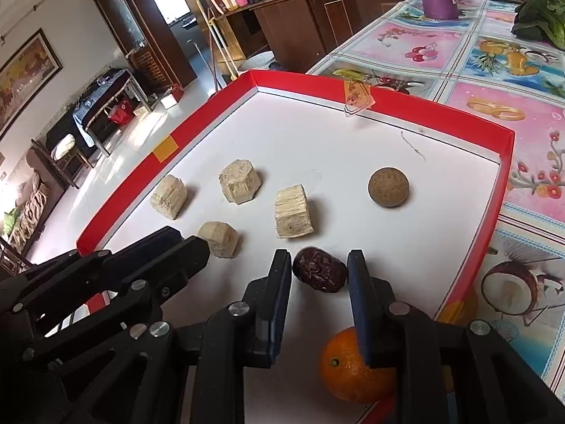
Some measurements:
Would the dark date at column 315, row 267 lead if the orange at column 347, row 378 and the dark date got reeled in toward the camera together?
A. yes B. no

B

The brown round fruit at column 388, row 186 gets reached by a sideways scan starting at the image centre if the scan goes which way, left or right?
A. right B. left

A

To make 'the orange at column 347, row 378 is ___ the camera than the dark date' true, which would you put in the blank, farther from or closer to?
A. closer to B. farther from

A

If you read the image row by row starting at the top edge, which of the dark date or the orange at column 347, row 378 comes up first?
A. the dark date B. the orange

A

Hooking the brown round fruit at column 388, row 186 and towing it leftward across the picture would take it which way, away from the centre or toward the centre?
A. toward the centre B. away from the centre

A

